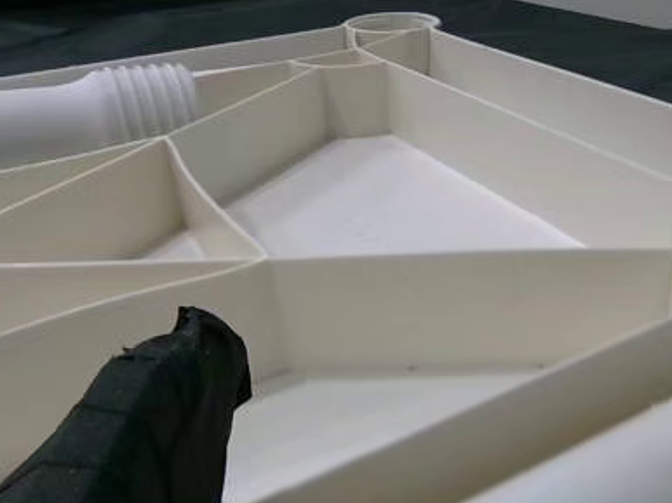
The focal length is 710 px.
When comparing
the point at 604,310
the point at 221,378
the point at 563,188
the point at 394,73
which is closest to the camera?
the point at 221,378

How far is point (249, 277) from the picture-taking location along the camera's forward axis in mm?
176

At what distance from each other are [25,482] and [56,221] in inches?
7.06

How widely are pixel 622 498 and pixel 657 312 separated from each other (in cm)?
7.5

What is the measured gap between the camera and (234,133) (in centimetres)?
28.6

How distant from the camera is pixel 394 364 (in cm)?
18.6

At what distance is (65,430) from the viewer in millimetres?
73

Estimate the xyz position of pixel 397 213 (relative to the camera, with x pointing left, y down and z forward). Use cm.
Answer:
(-2.4, -1.4, 26.4)

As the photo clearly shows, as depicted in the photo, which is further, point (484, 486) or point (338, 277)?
point (338, 277)

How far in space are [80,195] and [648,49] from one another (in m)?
0.407

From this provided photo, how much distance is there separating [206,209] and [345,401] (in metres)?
0.089

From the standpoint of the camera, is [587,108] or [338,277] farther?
[587,108]

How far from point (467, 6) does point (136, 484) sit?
64.9 centimetres

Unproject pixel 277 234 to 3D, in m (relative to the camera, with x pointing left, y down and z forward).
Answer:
(0.019, -0.006, 0.257)

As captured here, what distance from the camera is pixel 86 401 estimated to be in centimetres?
7.7

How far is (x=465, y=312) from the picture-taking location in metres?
0.177

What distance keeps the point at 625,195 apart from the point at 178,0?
68.1 cm

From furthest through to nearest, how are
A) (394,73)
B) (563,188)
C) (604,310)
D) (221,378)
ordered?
(394,73) > (563,188) > (604,310) > (221,378)

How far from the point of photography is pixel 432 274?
0.175 meters

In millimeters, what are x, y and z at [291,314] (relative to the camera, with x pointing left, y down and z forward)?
(10, 16, 182)

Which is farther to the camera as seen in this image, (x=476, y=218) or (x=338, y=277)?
(x=476, y=218)

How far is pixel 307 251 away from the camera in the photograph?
0.244m

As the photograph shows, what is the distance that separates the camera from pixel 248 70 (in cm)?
32.3
